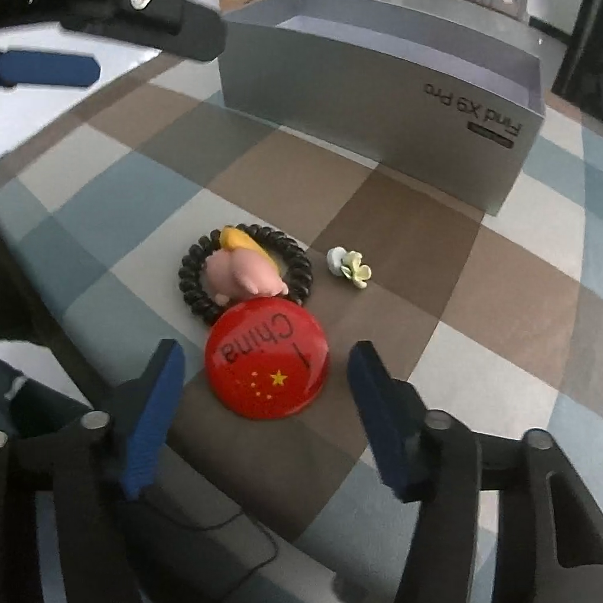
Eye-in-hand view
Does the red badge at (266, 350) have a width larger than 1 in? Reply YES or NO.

YES

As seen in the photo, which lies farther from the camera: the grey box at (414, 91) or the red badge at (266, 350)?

The grey box

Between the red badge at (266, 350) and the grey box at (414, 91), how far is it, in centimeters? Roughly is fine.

13 cm

